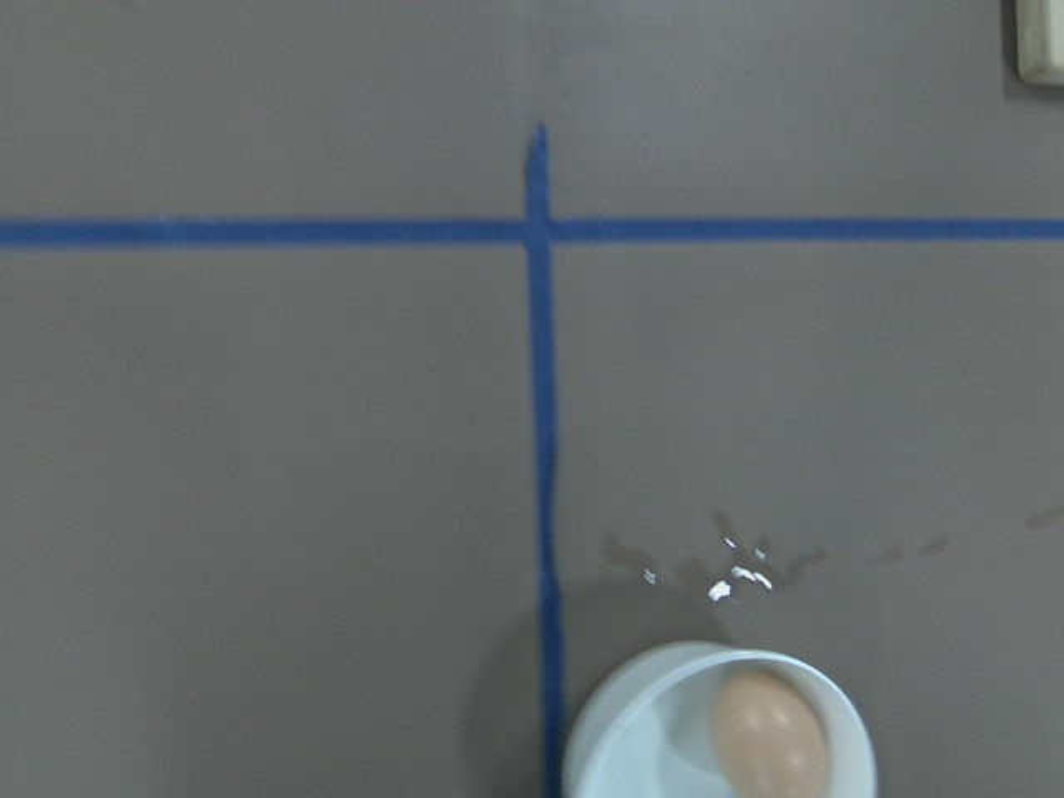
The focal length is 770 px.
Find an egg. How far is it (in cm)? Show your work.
Pixel: (770, 740)
Edge pixels: (712, 733), (823, 733)
Span in the image = 823 - 712 = 111 px
True span ~ 4.3 cm
Depth = focal length * true span / span in the image = 770 * 4.3 / 111 = 29.8 cm
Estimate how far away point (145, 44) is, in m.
0.266
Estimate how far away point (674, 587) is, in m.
0.323
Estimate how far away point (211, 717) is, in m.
0.278
